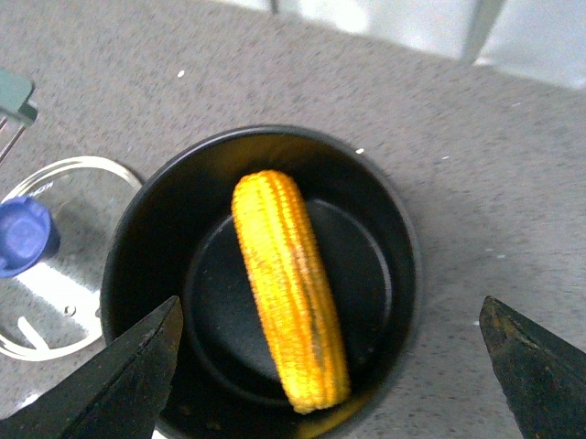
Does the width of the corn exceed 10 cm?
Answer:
no
